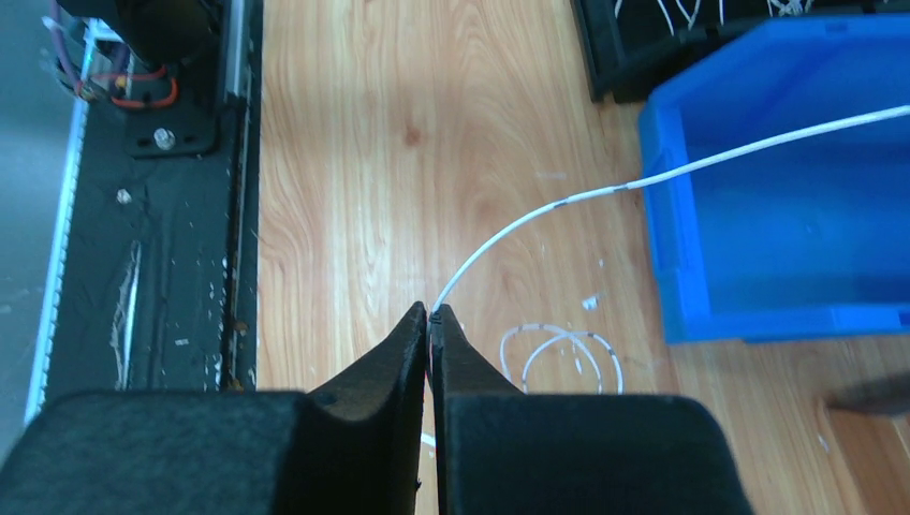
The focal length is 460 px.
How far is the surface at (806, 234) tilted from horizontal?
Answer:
1 degree
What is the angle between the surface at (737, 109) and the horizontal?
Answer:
88 degrees
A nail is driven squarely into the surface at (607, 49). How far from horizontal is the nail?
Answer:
37 degrees
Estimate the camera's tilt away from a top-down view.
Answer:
14 degrees
